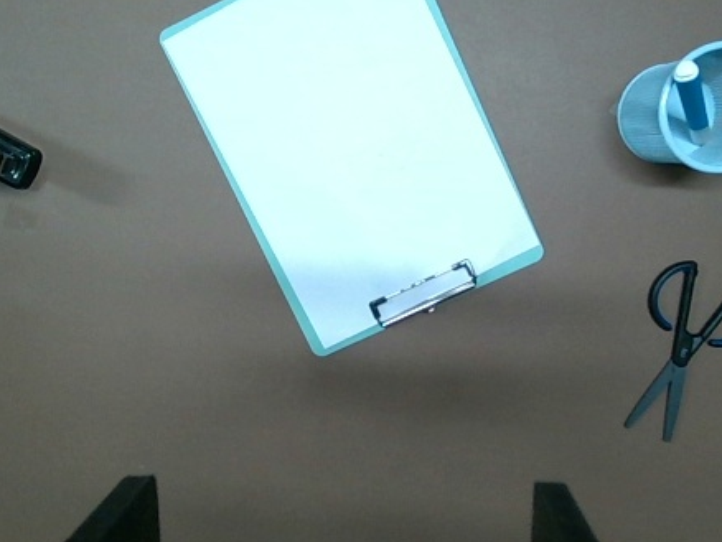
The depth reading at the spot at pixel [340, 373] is 58 centimetres.
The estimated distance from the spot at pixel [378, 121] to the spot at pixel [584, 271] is 22 centimetres.
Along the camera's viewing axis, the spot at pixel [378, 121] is 54 centimetres out.
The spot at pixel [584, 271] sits 55 centimetres from the camera.
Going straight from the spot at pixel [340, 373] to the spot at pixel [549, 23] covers 35 centimetres.
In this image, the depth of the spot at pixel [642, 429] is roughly 57 centimetres.
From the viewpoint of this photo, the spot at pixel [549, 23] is 52 centimetres away.
